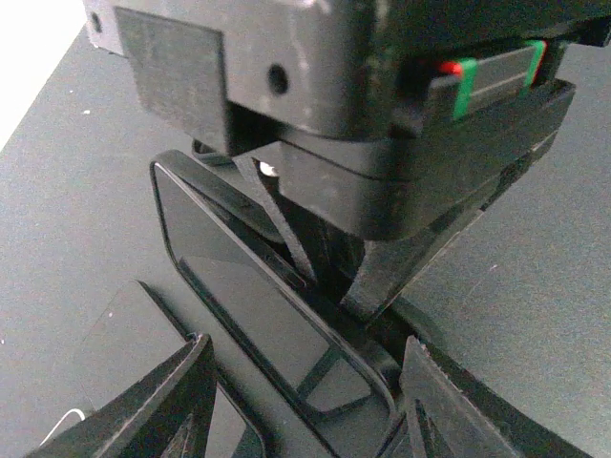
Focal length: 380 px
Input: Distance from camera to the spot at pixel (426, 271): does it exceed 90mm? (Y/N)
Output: Y
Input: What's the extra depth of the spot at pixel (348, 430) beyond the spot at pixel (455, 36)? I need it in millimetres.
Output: 88
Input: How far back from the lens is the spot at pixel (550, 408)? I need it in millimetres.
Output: 130
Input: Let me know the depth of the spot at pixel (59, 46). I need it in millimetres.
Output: 460
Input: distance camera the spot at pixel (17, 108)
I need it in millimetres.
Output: 445
